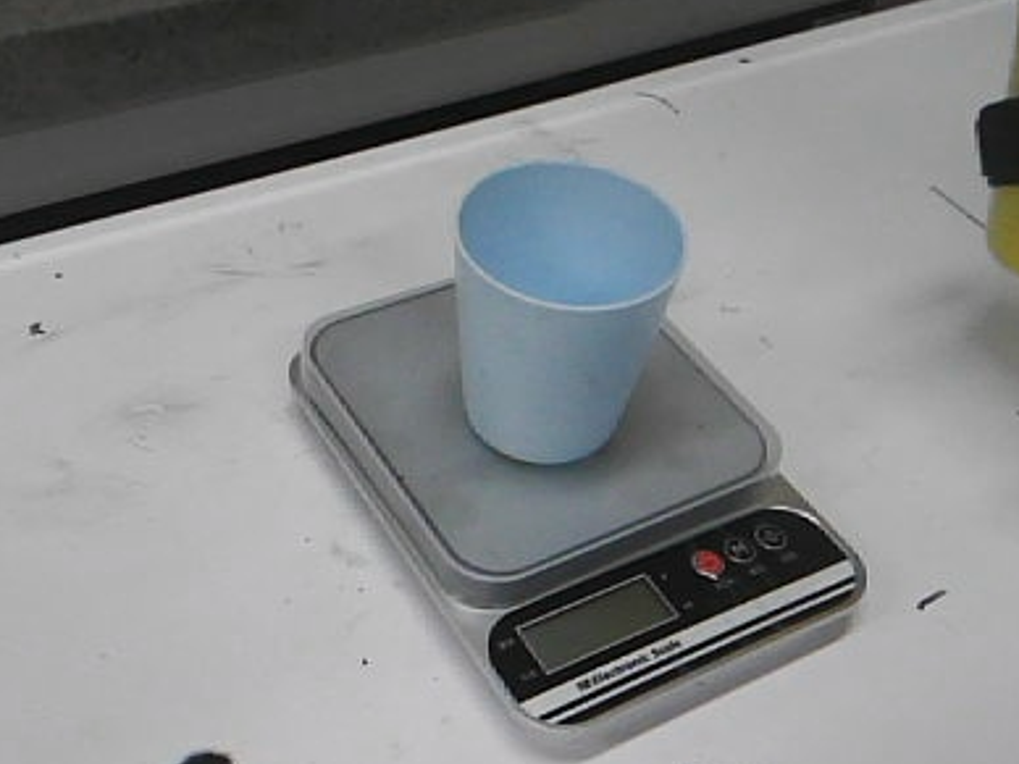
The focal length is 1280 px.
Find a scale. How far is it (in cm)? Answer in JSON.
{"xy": [631, 581], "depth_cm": 44.8}
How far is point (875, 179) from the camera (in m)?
0.66
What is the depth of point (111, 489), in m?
0.49
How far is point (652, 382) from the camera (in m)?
0.49
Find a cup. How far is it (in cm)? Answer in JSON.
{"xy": [568, 248], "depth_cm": 45.1}
